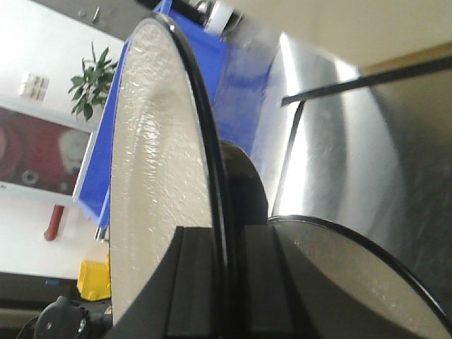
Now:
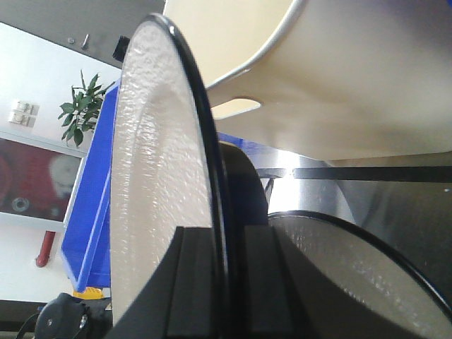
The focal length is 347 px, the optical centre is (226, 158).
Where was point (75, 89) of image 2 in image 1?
[86, 62]
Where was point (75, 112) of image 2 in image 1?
[85, 86]
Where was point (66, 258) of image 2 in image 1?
[85, 204]
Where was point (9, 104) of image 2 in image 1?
[20, 77]
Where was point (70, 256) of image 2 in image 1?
[90, 204]
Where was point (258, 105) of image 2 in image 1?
out of view
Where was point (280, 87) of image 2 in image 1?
out of view
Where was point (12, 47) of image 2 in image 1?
[22, 19]
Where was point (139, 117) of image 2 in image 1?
moved
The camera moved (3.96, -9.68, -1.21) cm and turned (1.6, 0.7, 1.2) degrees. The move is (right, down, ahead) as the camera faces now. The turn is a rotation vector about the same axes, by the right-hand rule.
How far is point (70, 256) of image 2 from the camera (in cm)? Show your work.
In image 1: (90, 204)
Lens distortion: small
Corrected for the turn = (90, 204) rotated by (-1.6, -0.7, -1.2) degrees = (86, 217)
Parallax in y = 217 - 256 = -39 px
Pixels from centre = 217 - 158 = 59 px
Depth = (focal length × move down - pixels from centre × move ahead) / parallax = (347 × (-9.68) - 59 × (-1.21)) / (-39) = (-3358.96 - (-71.39)) / (-39) = -3287.57 / (-39) = 84.3 cm
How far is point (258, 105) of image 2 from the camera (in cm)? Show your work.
In image 1: out of view, so can't triangulate
Estimated depth ≈ 26.3 cm
